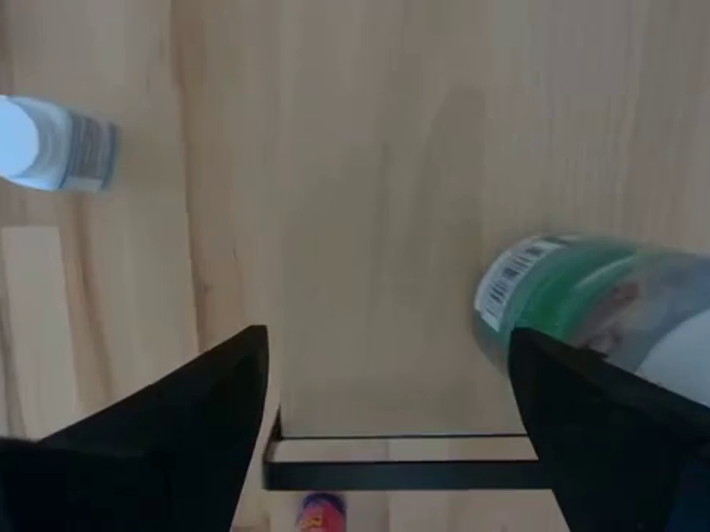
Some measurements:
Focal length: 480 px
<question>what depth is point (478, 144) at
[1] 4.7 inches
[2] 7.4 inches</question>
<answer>2</answer>
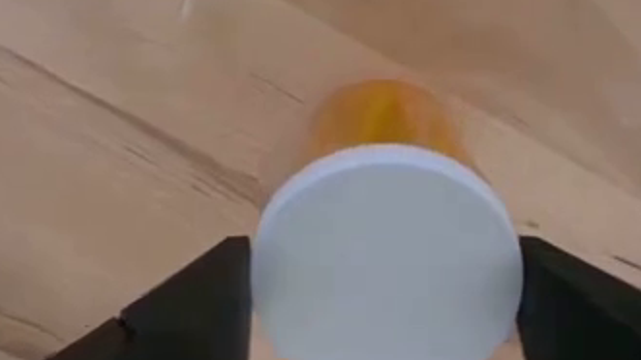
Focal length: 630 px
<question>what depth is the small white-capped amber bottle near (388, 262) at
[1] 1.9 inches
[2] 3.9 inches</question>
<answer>2</answer>
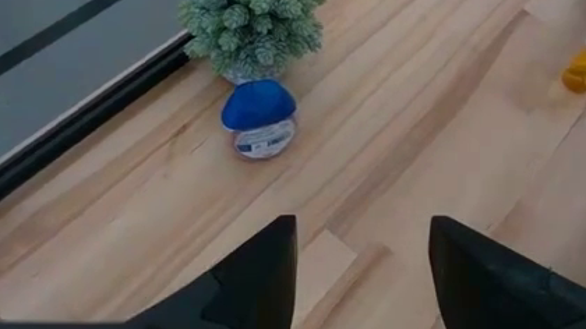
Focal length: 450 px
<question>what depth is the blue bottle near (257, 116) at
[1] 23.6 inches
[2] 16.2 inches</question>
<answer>2</answer>
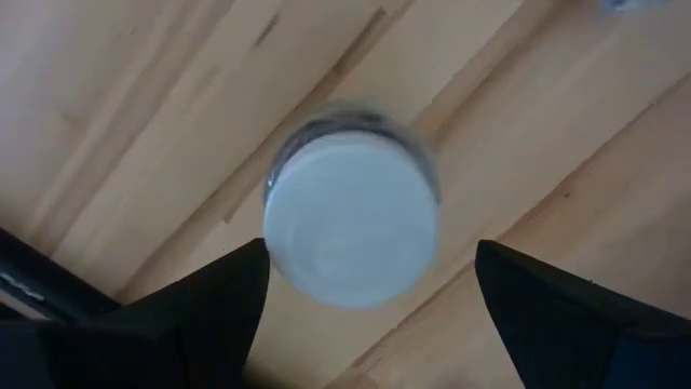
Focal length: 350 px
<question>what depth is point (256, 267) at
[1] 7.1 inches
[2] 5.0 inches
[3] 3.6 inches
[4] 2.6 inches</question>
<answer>3</answer>
